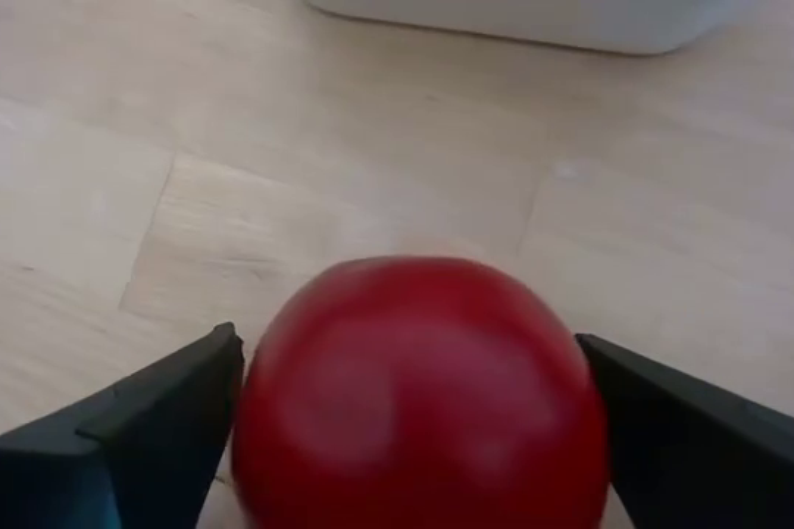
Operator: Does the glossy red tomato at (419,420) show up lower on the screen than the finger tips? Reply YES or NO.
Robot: YES
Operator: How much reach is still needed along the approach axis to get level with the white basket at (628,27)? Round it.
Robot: 3 centimeters
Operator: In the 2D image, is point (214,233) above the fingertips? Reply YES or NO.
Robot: YES
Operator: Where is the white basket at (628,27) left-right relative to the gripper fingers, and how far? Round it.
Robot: 5 centimeters right
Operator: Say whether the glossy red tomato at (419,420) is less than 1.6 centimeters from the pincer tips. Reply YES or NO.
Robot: NO
